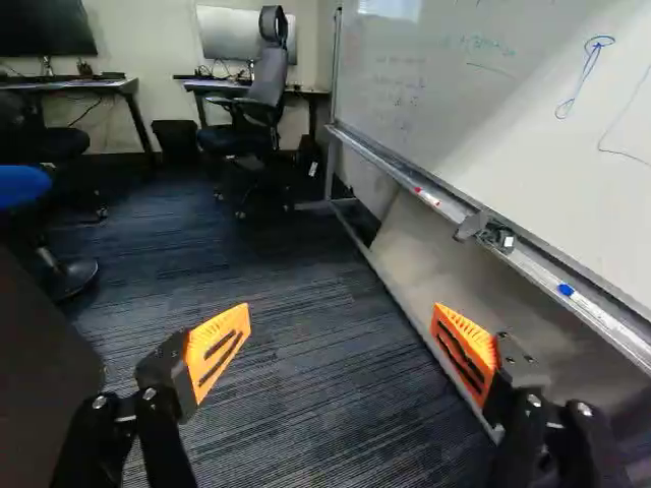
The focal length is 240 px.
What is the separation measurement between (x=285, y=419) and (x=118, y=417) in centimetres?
96.5

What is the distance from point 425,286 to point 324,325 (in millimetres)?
543

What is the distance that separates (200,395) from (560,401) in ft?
3.286

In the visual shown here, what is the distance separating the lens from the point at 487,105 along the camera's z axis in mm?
622

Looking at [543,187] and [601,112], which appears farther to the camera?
[543,187]

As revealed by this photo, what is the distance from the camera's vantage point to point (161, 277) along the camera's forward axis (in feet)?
4.438

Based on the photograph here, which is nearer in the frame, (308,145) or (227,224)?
(227,224)

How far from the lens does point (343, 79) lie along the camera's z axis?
138.4 cm

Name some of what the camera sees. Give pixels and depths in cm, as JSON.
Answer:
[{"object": "whiteboard", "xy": [488, 102], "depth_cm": 61.8}, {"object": "red marker", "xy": [427, 197], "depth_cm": 83.1}]

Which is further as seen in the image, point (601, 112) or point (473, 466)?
point (473, 466)

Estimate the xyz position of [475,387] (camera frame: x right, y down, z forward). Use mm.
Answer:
(75, 72, 129)

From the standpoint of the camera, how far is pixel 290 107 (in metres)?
2.743

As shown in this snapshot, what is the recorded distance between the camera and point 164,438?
85 mm

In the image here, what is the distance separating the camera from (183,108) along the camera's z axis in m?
2.418

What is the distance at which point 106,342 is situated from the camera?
1.035 metres

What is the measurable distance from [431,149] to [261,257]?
115.4cm

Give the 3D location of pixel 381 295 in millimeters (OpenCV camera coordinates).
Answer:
(275, 240, 1416)

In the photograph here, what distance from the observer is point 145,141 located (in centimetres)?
236.1
